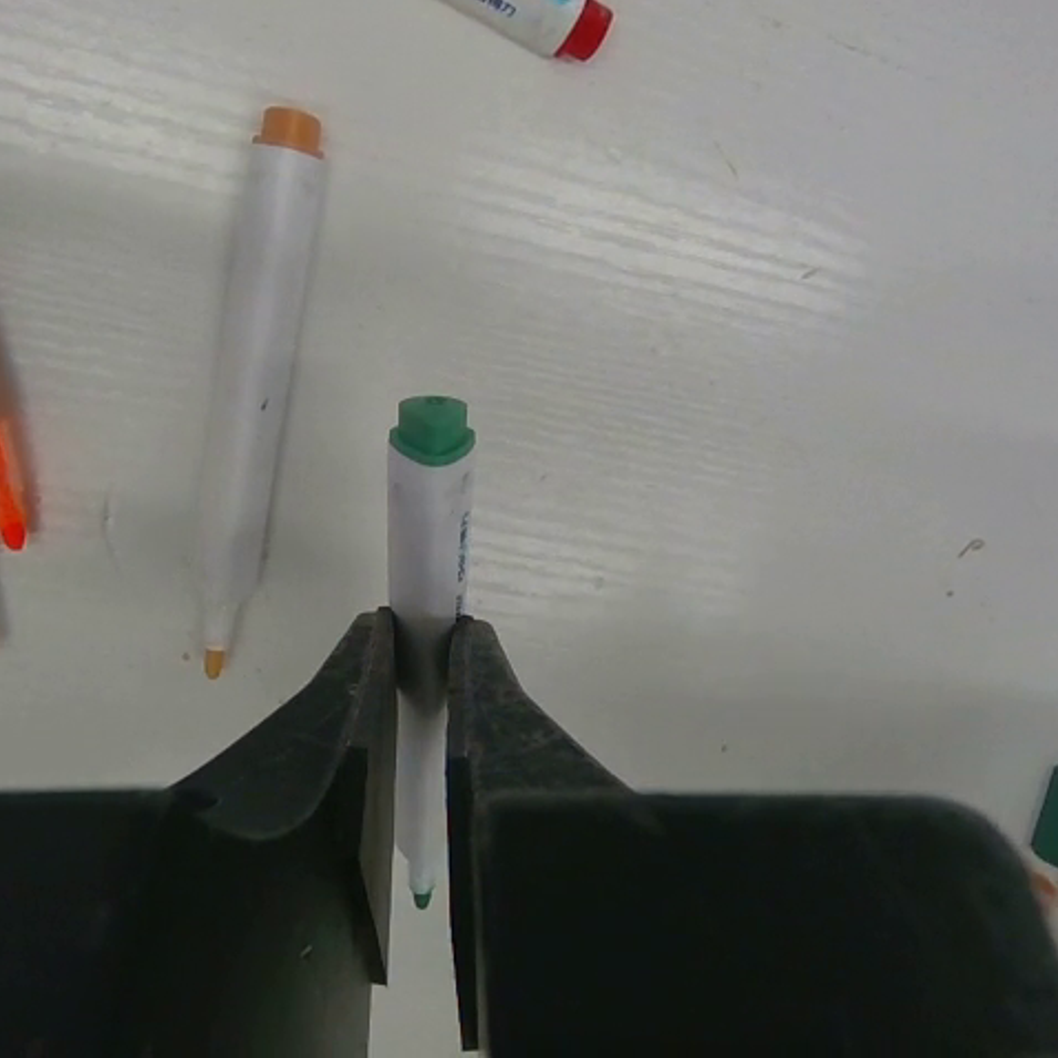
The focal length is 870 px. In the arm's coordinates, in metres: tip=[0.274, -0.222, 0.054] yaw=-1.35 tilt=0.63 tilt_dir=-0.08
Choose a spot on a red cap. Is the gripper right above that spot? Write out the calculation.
Red cap: pixel (585, 38)
Going straight down, the gripper lands at: (428, 633)
Error right in the image ≈ 0.037 m
Error up in the image ≈ 0.100 m
Image right, in the arm's axes = (cos(yaw), sin(yaw)) = (cos(-1.35), sin(-1.35)) = (0.219, -0.976)
Image up, in the arm's axes = (-sin(yaw), cos(yaw)) = (0.976, 0.219)
Move = error right * image right + error up * image up = 0.037 * (0.219, -0.976) + 0.100 * (0.976, 0.219) = (0.106, -0.014) m
New position = tip + move = (0.274, -0.222) + (0.106, -0.014) = (0.380, -0.236) m
Distance to move = sqrt(0.106^2 + (-0.014)^2) = 0.107 m
Lined up (within 0.02 m)? 0.107 >= 0.02, so no
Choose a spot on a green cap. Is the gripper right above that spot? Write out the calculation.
Green cap: pixel (434, 437)
Going straight down, the gripper lands at: (428, 633)
Error right in the image ≈ -0.002 m
Error up in the image ≈ 0.037 m
Image right, in the arm's axes = (cos(yaw), sin(yaw)) = (cos(-1.35), sin(-1.35)) = (0.219, -0.976)
Image up, in the arm's axes = (-sin(yaw), cos(yaw)) = (0.976, 0.219)
Move = error right * image right + error up * image up = -0.002 * (0.219, -0.976) + 0.037 * (0.976, 0.219) = (0.036, 0.010) m
New position = tip + move = (0.274, -0.222) + (0.036, 0.010) = (0.310, -0.212) m
Distance to move = sqrt(0.036^2 + 0.010^2) = 0.037 m
Lined up (within 0.02 m)? 0.037 >= 0.02, so no
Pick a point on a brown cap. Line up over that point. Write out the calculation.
Brown cap: pixel (295, 129)
Going straight down, the gripper lands at: (428, 633)
Error right in the image ≈ -0.016 m
Error up in the image ≈ 0.085 m
Image right, in the arm's axes = (cos(yaw), sin(yaw)) = (cos(-1.35), sin(-1.35)) = (0.219, -0.976)
Image up, in the arm's axes = (-sin(yaw), cos(yaw)) = (0.976, 0.219)
Move = error right * image right + error up * image up = -0.016 * (0.219, -0.976) + 0.085 * (0.976, 0.219) = (0.079, 0.034) m
New position = tip + move = (0.274, -0.222) + (0.079, 0.034) = (0.353, -0.188) m
Distance to move = sqrt(0.079^2 + 0.034^2) = 0.086 m
Lined up to begin with (within 0.02 m)? 0.086 >= 0.02, so no
